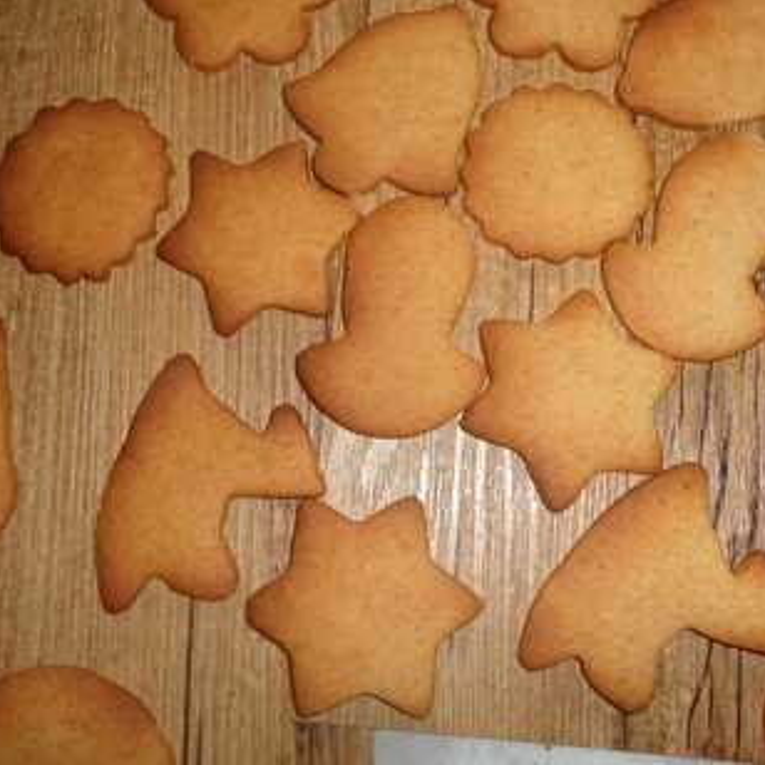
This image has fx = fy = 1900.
Q1. What's the distance to the mushroom-shaped cookie at [398, 324] from the camera position in meters?
A1. Somewhere near 0.475 meters.

Q2. Estimate how far the mushroom-shaped cookie at [398, 324] lies from the cookie at [651, 592] in the physical scene. (in meters)
A2. roughly 0.091 meters

Q3. How far from the camera would you say the cookie at [651, 592] is in meters?
A3. Approximately 0.461 meters.

Q4. From the viewpoint of this shot, is the surface at [582, 368] under 0.8 meters away?
A4. Yes

Q5. 0.2 meters: is the surface at [237, 185] farther than that from the camera?
A5. Yes

Q6. Is the surface at [386, 329] less than 0.3 meters away from where the picture was taken?
A6. No

Q7. how far is the surface at [411, 294] from the surface at [386, 329] in real life
(in meters)
A7. Close to 0.011 meters.

